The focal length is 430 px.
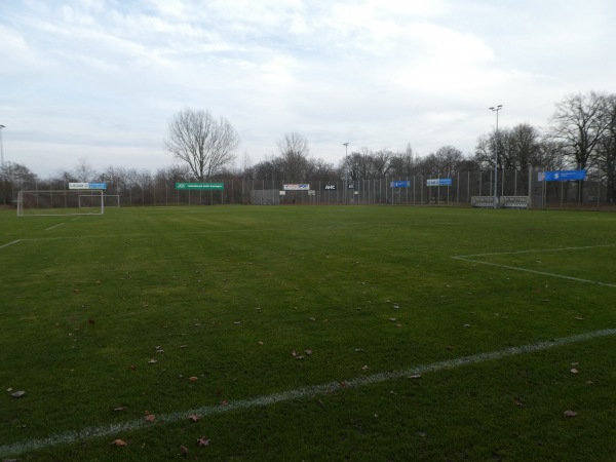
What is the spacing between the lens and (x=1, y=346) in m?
4.72

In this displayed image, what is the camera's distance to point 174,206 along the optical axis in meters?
60.4

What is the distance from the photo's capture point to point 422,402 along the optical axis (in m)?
3.37

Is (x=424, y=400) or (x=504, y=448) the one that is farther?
(x=424, y=400)

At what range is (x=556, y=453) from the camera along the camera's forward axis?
273 cm

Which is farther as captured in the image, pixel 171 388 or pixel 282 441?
pixel 171 388

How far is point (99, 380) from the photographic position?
3840 millimetres

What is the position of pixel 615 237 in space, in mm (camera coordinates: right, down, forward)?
(10769, 234, 15148)

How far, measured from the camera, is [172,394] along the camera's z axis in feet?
11.6

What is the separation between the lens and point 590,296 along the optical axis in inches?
263

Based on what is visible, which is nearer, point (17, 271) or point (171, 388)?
point (171, 388)

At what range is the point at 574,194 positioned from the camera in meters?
43.3

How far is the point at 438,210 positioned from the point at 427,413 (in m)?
40.4

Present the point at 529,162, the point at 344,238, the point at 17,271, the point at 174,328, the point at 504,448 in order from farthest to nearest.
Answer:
the point at 529,162 > the point at 344,238 > the point at 17,271 > the point at 174,328 > the point at 504,448

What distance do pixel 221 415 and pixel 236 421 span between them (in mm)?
154

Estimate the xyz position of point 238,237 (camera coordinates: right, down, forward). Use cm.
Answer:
(-257, 25, 1602)

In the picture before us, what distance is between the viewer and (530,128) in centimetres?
6731

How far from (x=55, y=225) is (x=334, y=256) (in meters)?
19.1

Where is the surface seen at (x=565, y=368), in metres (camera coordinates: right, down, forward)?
(2.37, 1.26, 3.99)

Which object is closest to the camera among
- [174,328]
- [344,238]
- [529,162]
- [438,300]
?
[174,328]

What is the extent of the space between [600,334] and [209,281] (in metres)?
6.05

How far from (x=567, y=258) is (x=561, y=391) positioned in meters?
8.21

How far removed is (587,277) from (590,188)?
42782 millimetres
